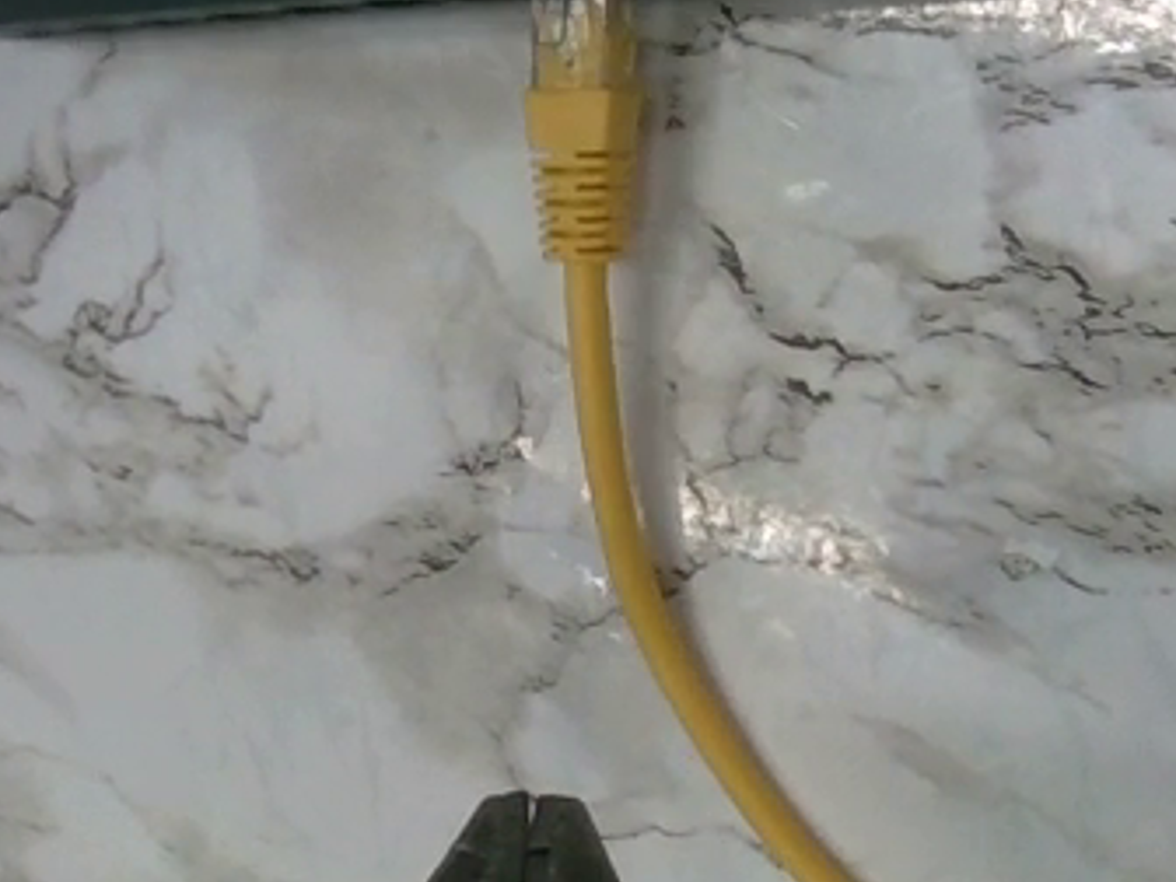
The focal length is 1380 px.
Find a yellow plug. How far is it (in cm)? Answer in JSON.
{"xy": [586, 103], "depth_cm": 17.6}
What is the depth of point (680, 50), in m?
0.18
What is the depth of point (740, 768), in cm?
20.9
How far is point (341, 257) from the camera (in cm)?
22.3
